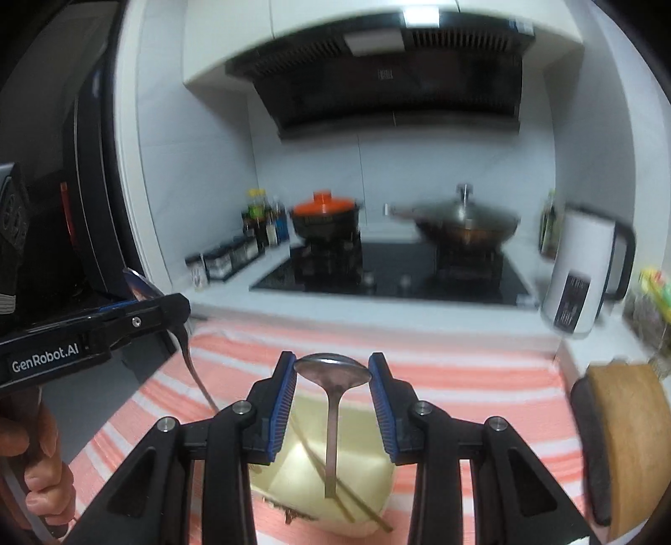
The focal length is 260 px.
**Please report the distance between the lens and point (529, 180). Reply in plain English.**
Point (529, 180) is at a depth of 68.1 cm.

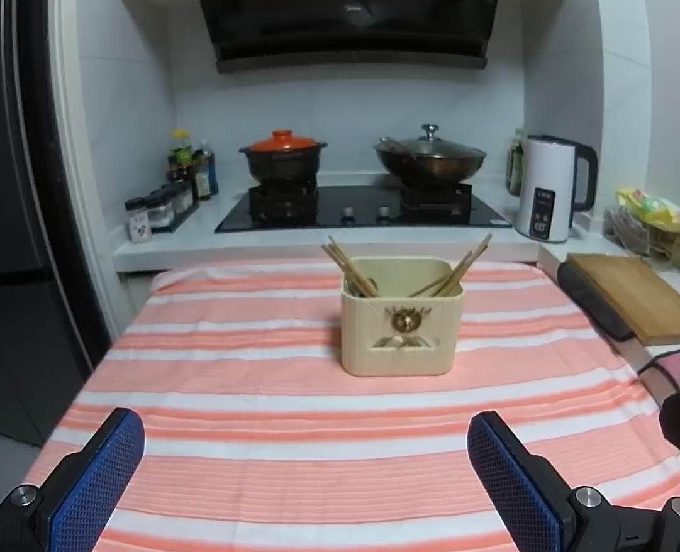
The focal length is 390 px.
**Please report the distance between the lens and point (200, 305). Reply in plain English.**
Point (200, 305) is at a depth of 70.7 cm.

